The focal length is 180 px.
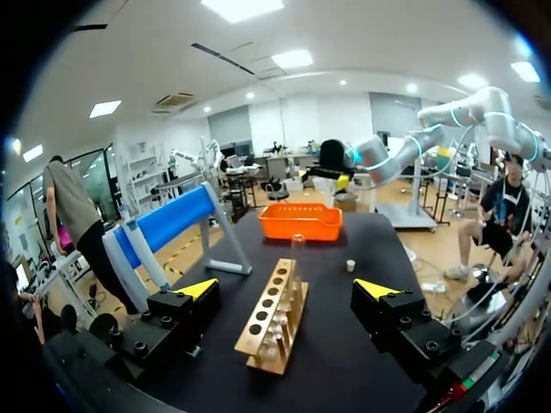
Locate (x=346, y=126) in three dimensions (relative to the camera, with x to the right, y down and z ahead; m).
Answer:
(1.756, -2.531, 4.545)

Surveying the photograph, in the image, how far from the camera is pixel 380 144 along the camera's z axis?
50.4cm

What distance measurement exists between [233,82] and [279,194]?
9.251 ft

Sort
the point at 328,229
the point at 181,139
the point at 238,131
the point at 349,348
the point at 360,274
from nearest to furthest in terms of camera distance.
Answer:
the point at 349,348
the point at 360,274
the point at 328,229
the point at 181,139
the point at 238,131

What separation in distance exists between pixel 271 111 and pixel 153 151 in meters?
3.608

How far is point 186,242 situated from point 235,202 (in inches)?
41.66

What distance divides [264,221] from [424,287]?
141.6 centimetres

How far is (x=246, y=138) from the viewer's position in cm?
547.4

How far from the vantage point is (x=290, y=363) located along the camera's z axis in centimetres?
24.8

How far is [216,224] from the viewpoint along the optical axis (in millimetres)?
2696

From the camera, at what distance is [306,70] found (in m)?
2.836

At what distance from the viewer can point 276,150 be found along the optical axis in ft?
14.488

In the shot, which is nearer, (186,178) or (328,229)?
(328,229)

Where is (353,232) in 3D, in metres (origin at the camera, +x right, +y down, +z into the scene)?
(0.259, 0.066, 0.655)

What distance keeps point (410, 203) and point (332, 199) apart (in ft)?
3.728

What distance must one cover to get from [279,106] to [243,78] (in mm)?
2038

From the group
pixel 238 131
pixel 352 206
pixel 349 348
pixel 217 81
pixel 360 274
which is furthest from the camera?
pixel 238 131

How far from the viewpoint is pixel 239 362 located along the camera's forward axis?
0.823 ft

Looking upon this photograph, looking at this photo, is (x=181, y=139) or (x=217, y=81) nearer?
(x=217, y=81)

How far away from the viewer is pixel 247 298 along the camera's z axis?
41.2 centimetres

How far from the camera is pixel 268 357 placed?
9.93 inches

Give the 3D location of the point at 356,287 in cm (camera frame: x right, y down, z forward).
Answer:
(4.1, 4.1, 9.2)

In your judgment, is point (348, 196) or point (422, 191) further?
point (422, 191)
